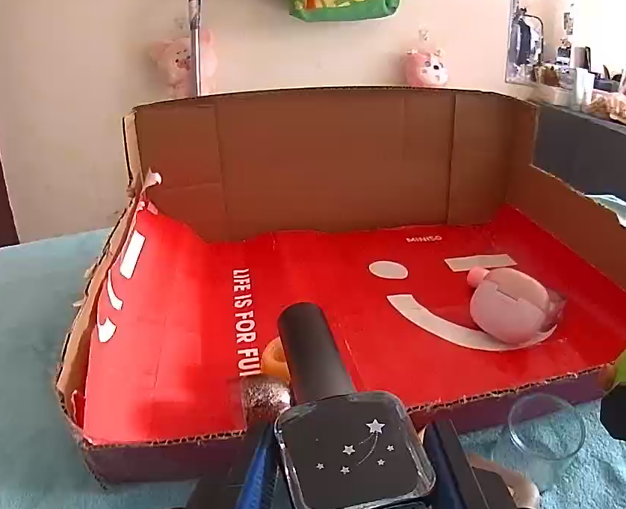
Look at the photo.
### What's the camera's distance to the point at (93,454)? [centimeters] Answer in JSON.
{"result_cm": 16.9}

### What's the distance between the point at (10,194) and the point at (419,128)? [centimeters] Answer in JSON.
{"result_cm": 148.2}

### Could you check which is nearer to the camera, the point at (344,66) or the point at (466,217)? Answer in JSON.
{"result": "point at (466,217)"}

